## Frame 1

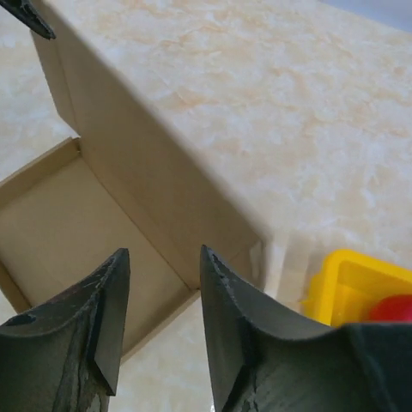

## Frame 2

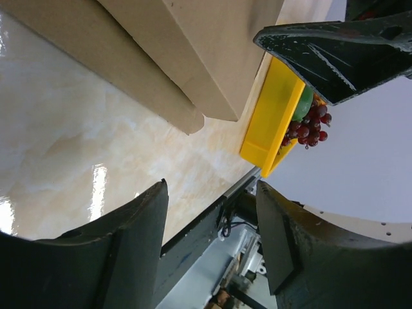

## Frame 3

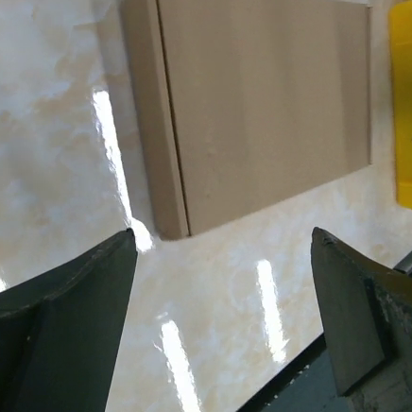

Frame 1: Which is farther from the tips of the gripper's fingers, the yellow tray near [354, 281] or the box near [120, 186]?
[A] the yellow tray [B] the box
[A]
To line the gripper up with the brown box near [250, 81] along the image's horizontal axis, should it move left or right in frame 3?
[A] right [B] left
[A]
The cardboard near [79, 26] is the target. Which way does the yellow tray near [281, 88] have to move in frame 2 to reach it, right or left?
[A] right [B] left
[B]
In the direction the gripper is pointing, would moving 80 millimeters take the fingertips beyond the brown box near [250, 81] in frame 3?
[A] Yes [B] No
[B]
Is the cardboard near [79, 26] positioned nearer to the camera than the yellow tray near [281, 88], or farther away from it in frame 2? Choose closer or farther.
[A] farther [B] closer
[B]
